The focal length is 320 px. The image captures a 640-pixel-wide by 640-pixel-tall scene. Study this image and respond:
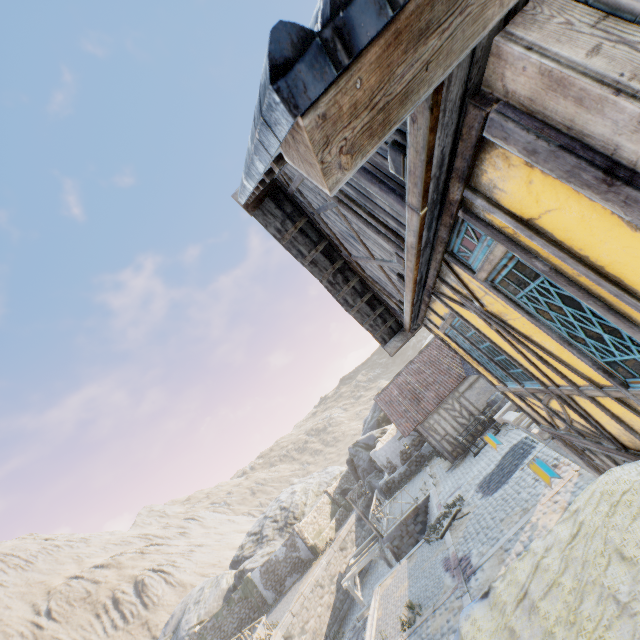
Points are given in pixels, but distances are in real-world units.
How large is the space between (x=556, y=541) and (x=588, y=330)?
243cm

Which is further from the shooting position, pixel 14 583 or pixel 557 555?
pixel 14 583

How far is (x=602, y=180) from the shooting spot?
131 centimetres

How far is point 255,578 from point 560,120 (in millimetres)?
37897

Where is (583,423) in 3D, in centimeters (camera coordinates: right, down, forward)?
(325, 127, 394)

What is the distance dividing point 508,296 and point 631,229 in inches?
56.2

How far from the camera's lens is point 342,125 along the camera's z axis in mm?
899

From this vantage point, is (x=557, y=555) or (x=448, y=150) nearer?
(x=448, y=150)

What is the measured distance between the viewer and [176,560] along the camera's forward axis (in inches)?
2329

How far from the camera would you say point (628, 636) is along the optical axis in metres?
2.11

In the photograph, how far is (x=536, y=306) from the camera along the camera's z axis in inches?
102

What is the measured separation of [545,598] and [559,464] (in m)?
9.96

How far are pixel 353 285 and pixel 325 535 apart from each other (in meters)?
32.2

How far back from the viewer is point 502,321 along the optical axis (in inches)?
130

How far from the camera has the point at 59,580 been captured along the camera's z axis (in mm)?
60875

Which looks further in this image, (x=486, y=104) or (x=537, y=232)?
(x=537, y=232)

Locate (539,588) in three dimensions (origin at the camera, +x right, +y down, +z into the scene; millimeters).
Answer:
(2028, 2481, 2957)

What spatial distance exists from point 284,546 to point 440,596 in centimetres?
2443

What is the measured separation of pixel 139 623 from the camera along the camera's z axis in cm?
4672

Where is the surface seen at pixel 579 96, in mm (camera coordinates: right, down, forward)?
(971, -836, 1197)

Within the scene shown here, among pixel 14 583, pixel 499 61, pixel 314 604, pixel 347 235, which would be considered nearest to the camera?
pixel 499 61

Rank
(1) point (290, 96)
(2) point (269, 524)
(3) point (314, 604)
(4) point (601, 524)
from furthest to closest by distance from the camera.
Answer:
(2) point (269, 524) > (3) point (314, 604) > (4) point (601, 524) > (1) point (290, 96)

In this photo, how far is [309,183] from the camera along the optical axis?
3789 mm
